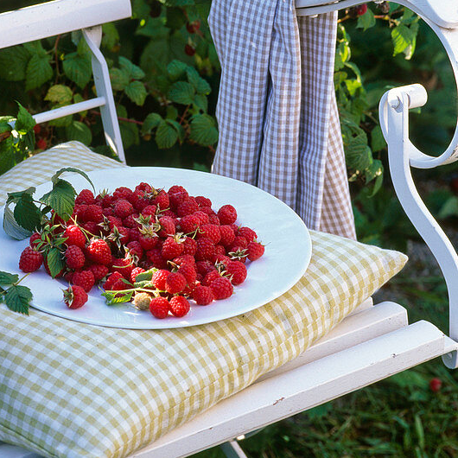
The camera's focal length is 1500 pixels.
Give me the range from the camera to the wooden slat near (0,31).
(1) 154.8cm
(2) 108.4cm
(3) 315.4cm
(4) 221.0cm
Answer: 1
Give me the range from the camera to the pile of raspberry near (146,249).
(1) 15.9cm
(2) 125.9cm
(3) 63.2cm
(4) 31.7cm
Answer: 2
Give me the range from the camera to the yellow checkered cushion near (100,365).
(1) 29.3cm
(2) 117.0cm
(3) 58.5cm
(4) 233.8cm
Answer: 2
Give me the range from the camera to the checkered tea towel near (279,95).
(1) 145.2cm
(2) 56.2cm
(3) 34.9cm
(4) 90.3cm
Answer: 1
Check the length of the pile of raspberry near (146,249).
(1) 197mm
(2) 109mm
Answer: 1
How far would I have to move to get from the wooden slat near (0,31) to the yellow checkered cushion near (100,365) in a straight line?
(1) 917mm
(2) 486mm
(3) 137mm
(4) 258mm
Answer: 2
